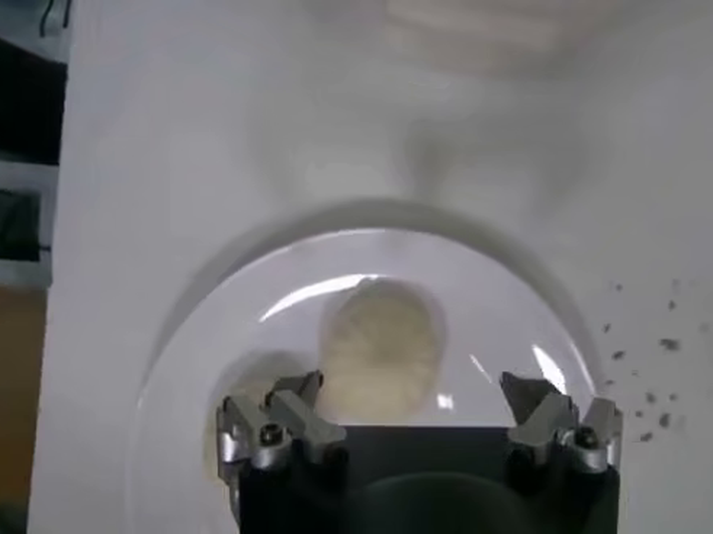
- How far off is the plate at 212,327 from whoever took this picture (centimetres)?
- I'd estimate 31.5 centimetres.
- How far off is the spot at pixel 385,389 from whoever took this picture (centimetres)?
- I'd estimate 32.3 centimetres.
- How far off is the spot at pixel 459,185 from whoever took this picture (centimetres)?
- I'd estimate 33.5 centimetres.
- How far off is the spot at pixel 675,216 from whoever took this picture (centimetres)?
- I'd estimate 33.4 centimetres.
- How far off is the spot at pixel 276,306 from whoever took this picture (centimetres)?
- I'd estimate 32.1 centimetres.
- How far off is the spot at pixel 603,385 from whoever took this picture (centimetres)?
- I'd estimate 33.1 centimetres.
